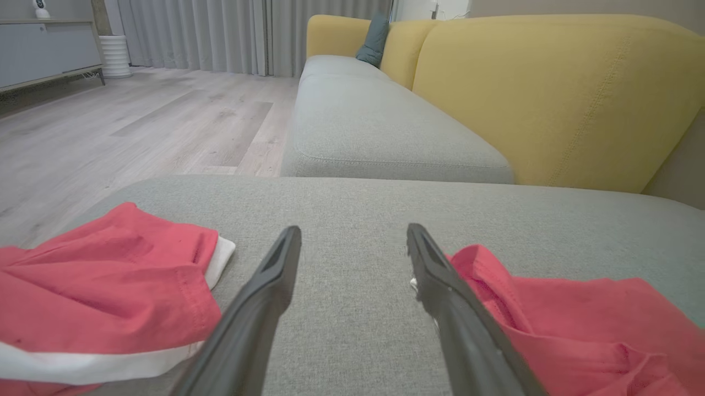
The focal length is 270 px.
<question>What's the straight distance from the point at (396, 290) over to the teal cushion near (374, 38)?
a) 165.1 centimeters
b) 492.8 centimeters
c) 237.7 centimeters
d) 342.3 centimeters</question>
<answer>c) 237.7 centimeters</answer>
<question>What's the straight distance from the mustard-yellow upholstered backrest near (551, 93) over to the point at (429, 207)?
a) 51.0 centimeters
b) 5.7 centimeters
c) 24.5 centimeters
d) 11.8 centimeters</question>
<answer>a) 51.0 centimeters</answer>
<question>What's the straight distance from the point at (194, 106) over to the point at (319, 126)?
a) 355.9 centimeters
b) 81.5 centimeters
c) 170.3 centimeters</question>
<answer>c) 170.3 centimeters</answer>
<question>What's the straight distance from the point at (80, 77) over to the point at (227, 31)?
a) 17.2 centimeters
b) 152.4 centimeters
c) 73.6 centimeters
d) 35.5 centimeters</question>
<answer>b) 152.4 centimeters</answer>
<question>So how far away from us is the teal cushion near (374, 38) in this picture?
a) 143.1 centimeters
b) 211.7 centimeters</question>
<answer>b) 211.7 centimeters</answer>
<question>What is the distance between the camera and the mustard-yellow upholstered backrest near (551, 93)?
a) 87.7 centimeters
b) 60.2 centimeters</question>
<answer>b) 60.2 centimeters</answer>
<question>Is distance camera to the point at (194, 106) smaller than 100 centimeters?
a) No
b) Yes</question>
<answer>a) No</answer>
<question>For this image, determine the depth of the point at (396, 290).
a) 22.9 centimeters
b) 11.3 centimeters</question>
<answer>a) 22.9 centimeters</answer>
